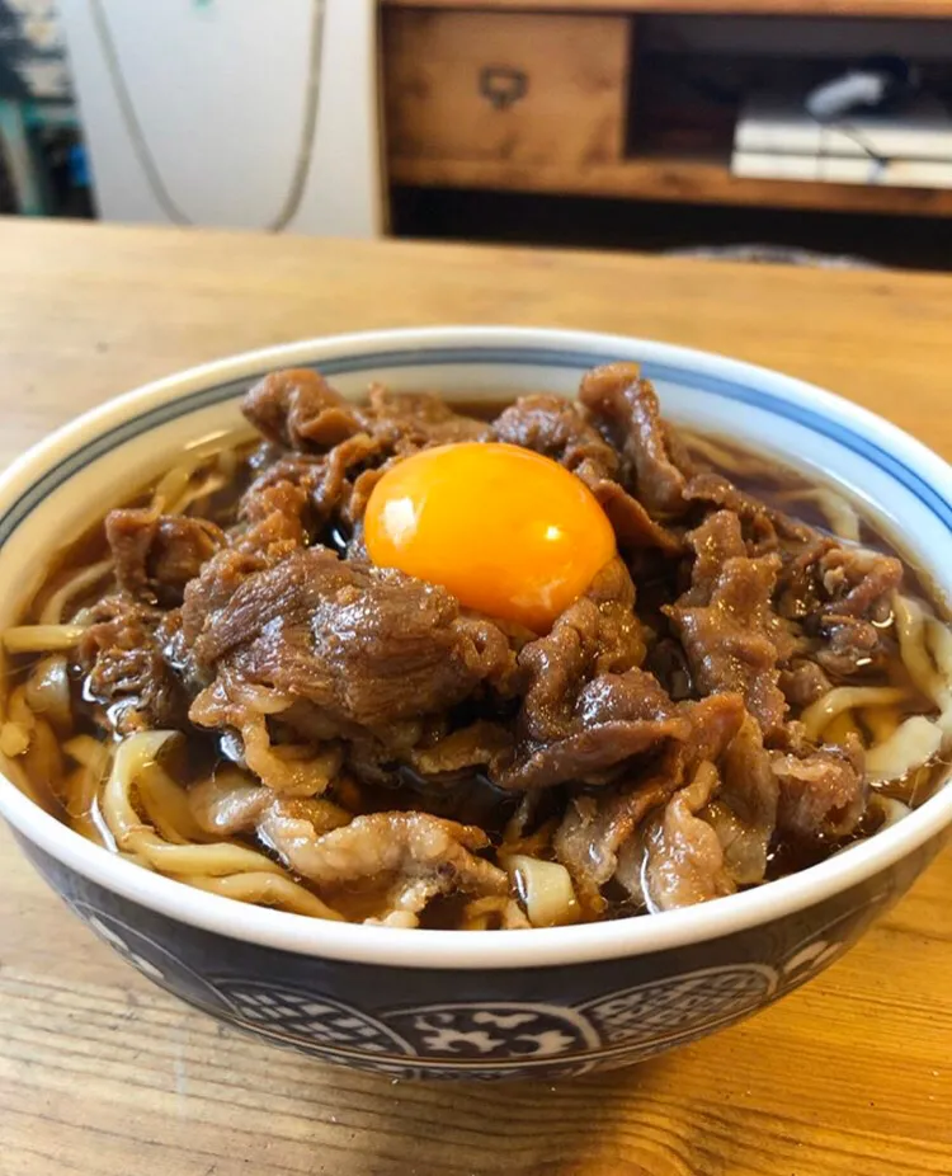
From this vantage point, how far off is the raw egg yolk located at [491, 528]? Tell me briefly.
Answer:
About 283 millimeters from the camera.
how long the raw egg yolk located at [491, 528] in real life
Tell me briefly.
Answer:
Around 40 millimeters long.
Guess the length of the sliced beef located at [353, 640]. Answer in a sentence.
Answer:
It's 47 millimeters long.
